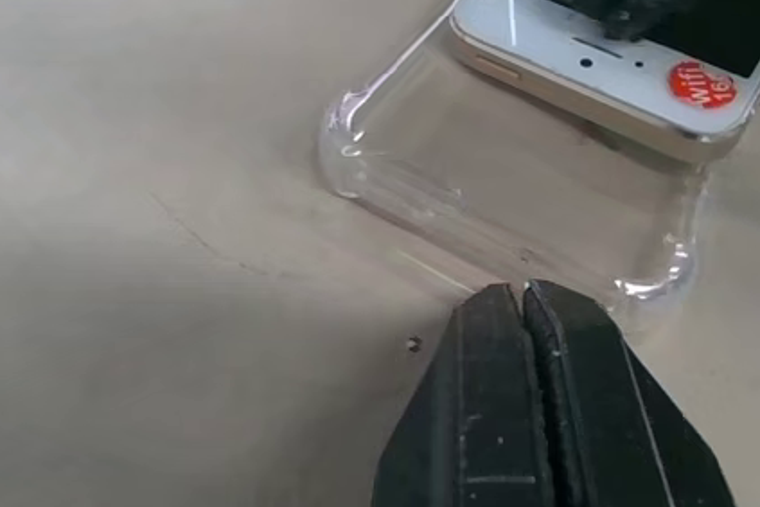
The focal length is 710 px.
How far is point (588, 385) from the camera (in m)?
0.069
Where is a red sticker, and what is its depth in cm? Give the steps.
Location: (699, 87)
Endpoints: (671, 73), (732, 101)
Apparent size = sqrt((732 - 671)**2 + (101 - 73)**2) = 67 px
True size ~ 1.1 cm
Distance from the camera = focal length * true size / apparent size = 710 * 1.1 / 67 = 11.7 cm
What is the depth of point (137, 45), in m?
0.124
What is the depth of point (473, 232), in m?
0.112
